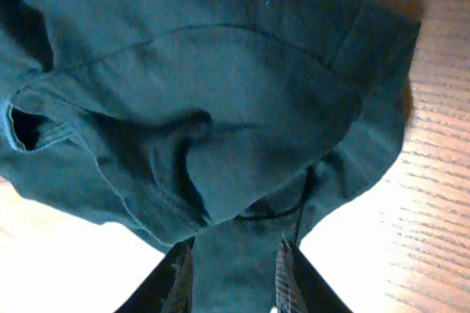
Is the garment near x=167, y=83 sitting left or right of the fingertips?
Left.
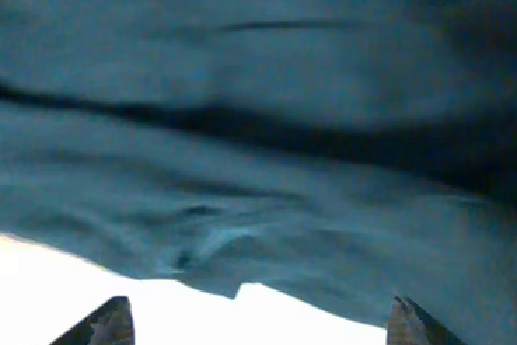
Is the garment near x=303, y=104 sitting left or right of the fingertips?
Right.
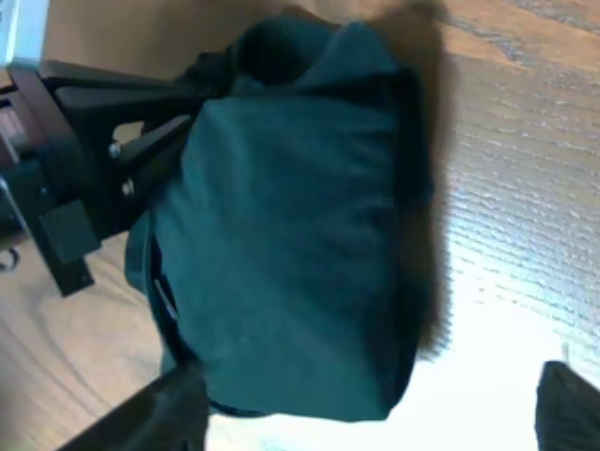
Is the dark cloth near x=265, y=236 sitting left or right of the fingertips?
Left.
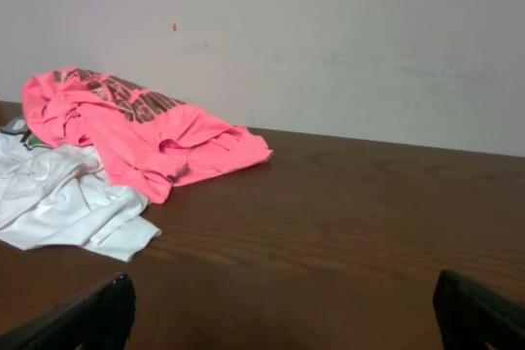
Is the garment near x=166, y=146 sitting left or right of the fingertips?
Left.
